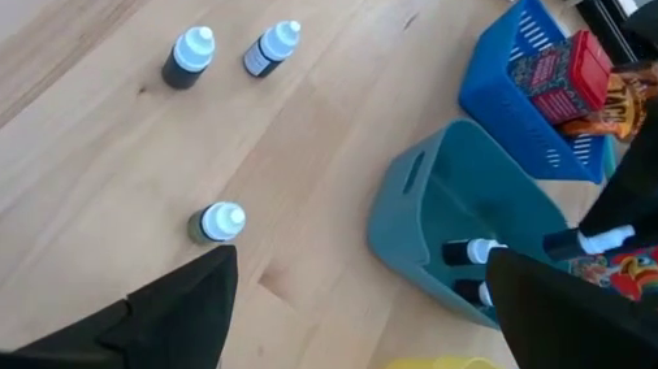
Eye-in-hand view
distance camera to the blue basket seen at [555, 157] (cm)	37
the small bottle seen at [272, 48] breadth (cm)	2
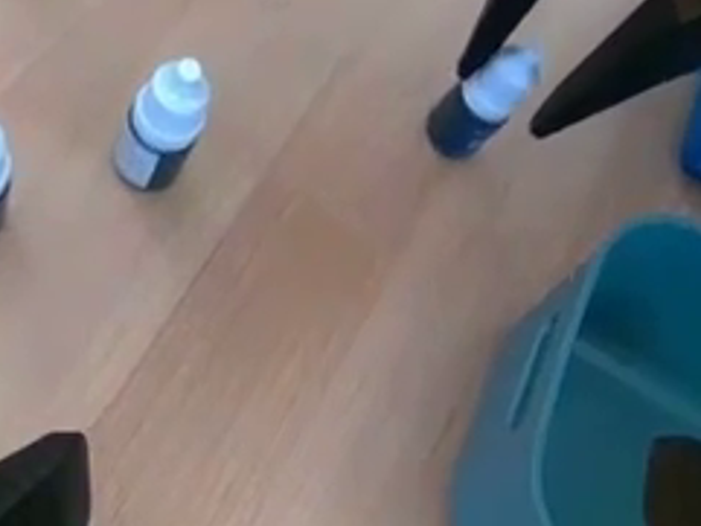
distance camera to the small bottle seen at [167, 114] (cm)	23
